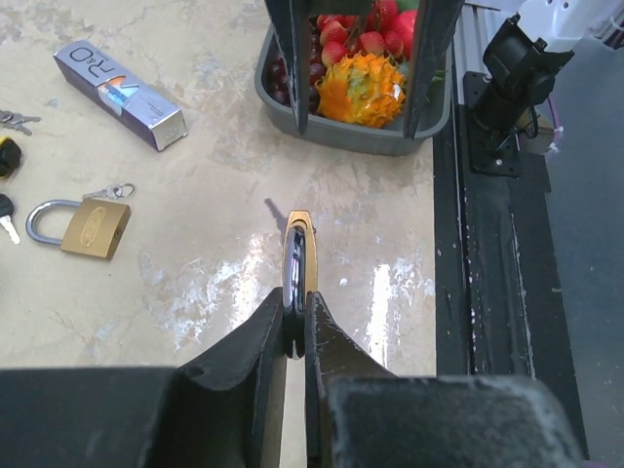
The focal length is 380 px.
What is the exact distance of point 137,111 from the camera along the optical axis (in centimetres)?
45.9

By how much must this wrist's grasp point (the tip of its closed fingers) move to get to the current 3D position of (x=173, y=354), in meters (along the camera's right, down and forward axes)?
(-0.137, 0.093, 0.229)

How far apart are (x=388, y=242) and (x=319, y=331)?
37.2 centimetres

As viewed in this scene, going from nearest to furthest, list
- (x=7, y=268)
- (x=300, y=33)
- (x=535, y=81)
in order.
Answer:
(x=300, y=33) < (x=7, y=268) < (x=535, y=81)

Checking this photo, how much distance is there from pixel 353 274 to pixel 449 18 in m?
0.30

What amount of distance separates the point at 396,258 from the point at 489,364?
0.15 m

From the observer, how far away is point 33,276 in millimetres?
396

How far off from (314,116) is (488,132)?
0.874ft

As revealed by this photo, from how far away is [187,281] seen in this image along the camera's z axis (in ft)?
1.35

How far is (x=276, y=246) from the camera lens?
444 millimetres

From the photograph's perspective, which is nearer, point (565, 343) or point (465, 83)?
point (565, 343)

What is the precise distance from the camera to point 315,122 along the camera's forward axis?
0.46 m

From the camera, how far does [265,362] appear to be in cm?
9.0

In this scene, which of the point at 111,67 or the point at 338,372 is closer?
the point at 338,372

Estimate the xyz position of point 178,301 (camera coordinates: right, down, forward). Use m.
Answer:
(-0.148, 0.068, 0.401)

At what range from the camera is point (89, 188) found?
17.72 inches

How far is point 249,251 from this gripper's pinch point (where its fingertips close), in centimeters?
29.7

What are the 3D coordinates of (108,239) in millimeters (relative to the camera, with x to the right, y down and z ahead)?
(-227, 2, 408)

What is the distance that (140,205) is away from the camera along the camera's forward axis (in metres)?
0.45

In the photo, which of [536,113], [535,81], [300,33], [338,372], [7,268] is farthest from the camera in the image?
[536,113]

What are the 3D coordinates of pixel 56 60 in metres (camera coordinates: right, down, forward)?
(-0.342, -0.230, 0.491)

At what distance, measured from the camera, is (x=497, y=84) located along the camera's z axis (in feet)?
1.61

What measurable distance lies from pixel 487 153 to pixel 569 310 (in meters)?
0.23

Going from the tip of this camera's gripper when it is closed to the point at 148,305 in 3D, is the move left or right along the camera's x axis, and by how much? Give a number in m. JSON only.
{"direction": "left", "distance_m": 0.170}

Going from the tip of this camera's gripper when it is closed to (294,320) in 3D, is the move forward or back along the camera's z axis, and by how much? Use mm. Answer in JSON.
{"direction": "back", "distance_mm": 21}

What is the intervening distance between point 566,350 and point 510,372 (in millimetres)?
75

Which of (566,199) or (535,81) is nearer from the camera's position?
(535,81)
